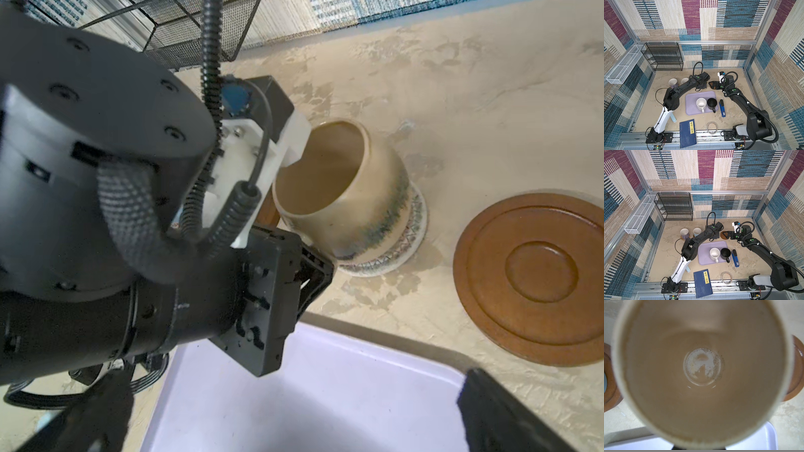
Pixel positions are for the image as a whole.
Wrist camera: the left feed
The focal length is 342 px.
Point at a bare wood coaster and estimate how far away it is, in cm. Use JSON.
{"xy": [551, 277], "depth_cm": 22.9}
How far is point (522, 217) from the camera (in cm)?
25.2
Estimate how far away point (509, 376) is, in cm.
22.4
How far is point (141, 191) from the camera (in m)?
0.081
